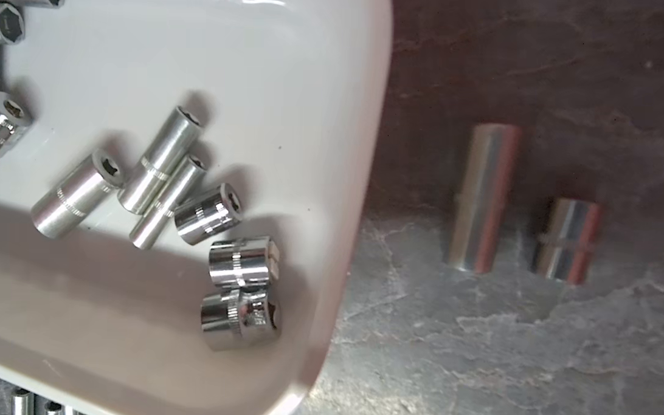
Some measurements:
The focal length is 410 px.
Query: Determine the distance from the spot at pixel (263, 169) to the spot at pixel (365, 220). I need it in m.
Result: 0.047 m
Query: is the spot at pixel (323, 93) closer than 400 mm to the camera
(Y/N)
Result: Y
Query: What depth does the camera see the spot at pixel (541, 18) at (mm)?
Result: 167 mm
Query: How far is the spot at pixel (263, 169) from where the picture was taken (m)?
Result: 0.178 m
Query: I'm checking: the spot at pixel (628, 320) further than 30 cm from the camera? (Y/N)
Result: N
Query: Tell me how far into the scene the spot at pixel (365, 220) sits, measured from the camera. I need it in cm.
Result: 17.7 cm
